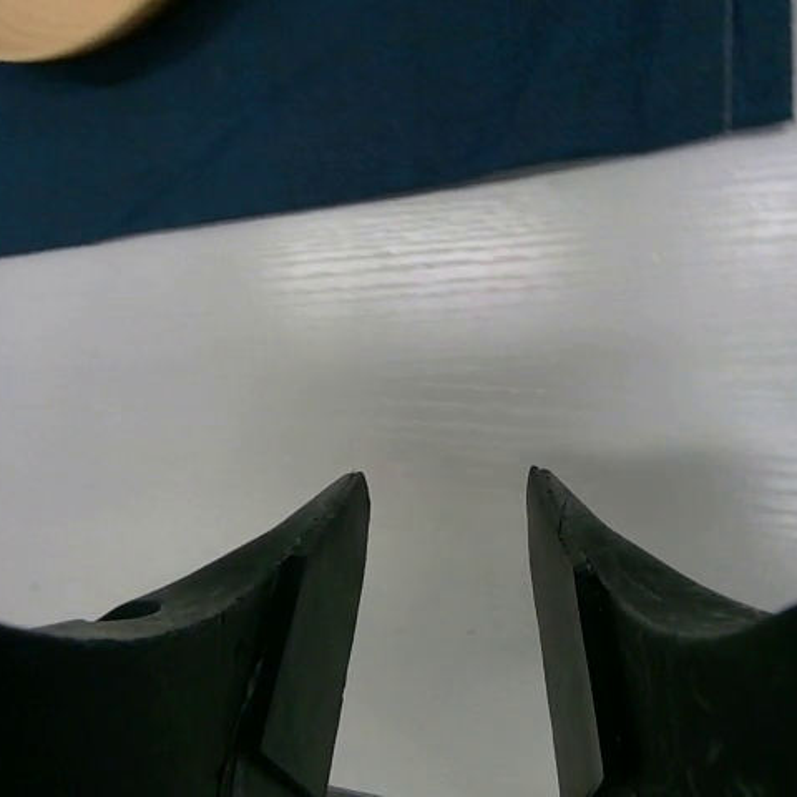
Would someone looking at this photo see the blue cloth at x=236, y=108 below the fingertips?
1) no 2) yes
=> 1
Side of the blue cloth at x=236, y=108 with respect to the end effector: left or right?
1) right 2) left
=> 2
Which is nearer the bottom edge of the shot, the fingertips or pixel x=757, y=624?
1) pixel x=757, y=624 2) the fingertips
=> 1
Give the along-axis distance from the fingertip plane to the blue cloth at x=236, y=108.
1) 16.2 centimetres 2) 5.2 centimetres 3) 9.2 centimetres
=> 1
